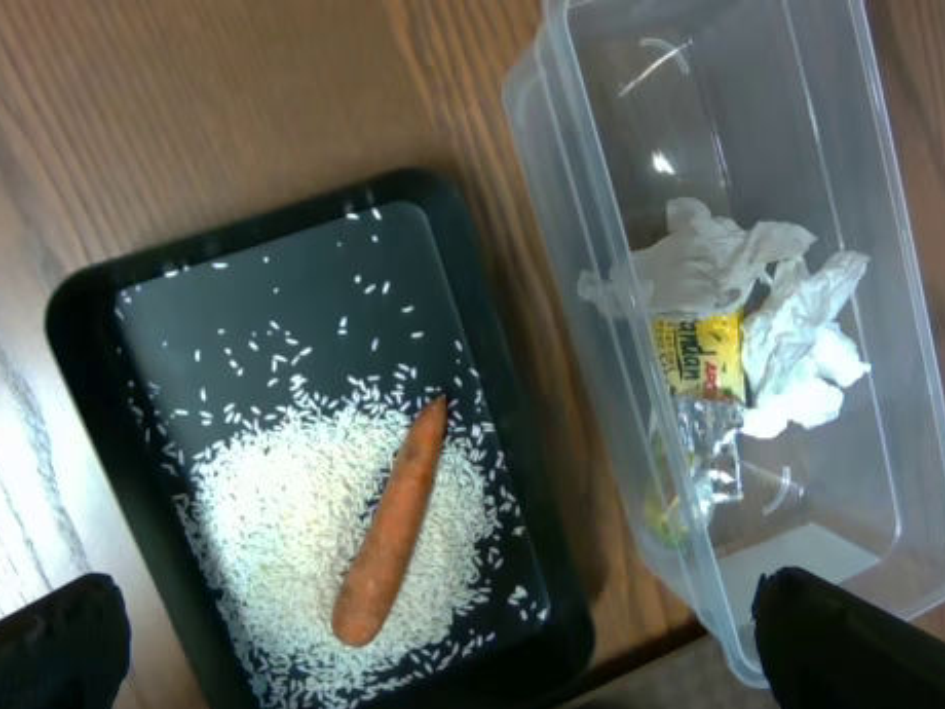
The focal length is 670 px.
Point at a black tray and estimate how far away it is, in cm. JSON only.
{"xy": [150, 307], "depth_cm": 31.7}
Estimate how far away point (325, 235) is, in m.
0.330
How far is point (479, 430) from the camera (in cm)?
35.8
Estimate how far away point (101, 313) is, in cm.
31.1
